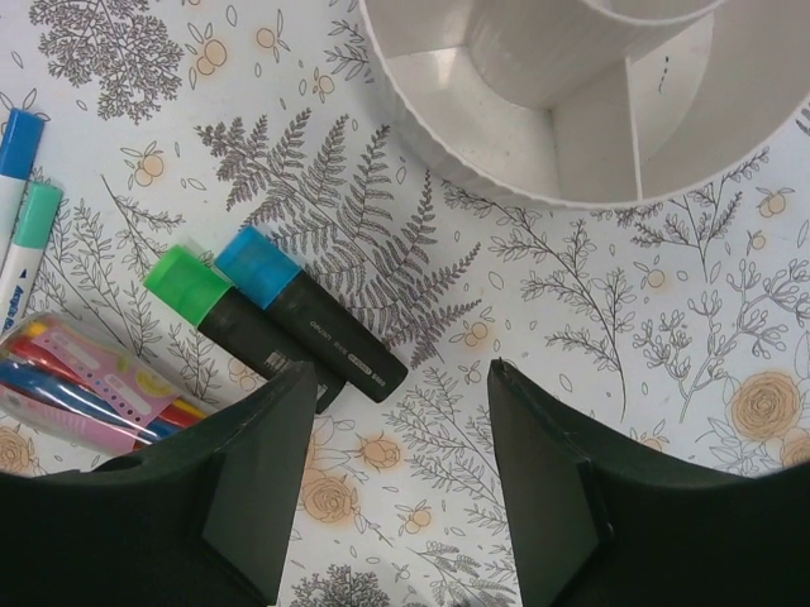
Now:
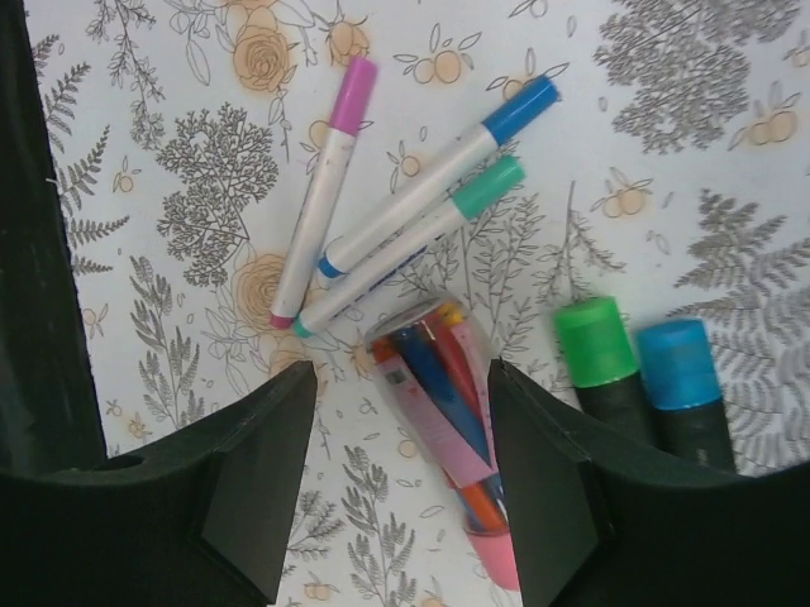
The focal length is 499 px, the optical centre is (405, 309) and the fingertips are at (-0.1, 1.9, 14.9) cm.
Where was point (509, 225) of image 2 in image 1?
[79, 234]
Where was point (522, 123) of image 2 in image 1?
[30, 152]
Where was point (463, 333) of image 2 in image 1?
[48, 337]
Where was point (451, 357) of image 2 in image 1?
[45, 362]
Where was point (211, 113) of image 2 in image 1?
out of view
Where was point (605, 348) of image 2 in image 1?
[193, 284]
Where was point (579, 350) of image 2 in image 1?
[176, 298]
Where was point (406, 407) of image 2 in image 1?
[41, 418]
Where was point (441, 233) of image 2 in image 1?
[22, 270]
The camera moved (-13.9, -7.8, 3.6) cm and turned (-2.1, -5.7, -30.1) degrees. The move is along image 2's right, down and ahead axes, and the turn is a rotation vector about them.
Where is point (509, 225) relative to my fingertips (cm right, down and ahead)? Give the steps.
In image 1: (79, 234)
Lens distortion: small
With the camera's turn undone = (79, 234) rotated by (2.1, 5.7, 30.1) degrees = (221, 85)
Shift in x = 221 - 509 = -288 px
Pixels from centre = 221 - 405 = -184 px
Depth = (focal length * move right - pixels from centre * move ahead) / shift = (499 * (-13.9) - (-184) * 3.6) / (-288) = (-6936.1 - (-662.4)) / (-288) = -6273.7 / (-288) = 21.8 cm
Right of the camera = (x - centre x) * depth / focal length = (509 - 405) * 21.8 / 499 = 4.5 cm
Down from the camera = (y - centre y) * depth / focal length = (225 - 309) * 21.8 / 499 = -3.7 cm
Offset = (right, down, depth) - fingertips = (4.5, -3.7, 21.8) - (-0.1, 1.9, 14.9) = (4.6, -5.6, 6.9) cm
Between the fingers? no
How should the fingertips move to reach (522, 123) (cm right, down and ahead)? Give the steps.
In image 1: (30, 152)
Lens distortion: small
With the camera's turn undone = (30, 152) rotated by (2.1, 5.7, 30.1) degrees = (220, -7)
Shift in x = 220 - 522 = -302 px
Pixels from centre = 220 - 405 = -185 px
Depth = (focal length * move right - pixels from centre * move ahead) / shift = (499 * (-13.9) - (-185) * 3.6) / (-302) = (-6936.1 - (-666)) / (-302) = -6270.1 / (-302) = 20.8 cm
Right of the camera = (x - centre x) * depth / focal length = (522 - 405) * 20.8 / 499 = 4.9 cm
Down from the camera = (y - centre y) * depth / focal length = (123 - 309) * 20.8 / 499 = -7.8 cm
Offset = (right, down, depth) - fingertips = (4.9, -7.8, 20.8) - (-0.1, 1.9, 14.9) = (5.0, -9.7, 5.9) cm
Between the fingers? no
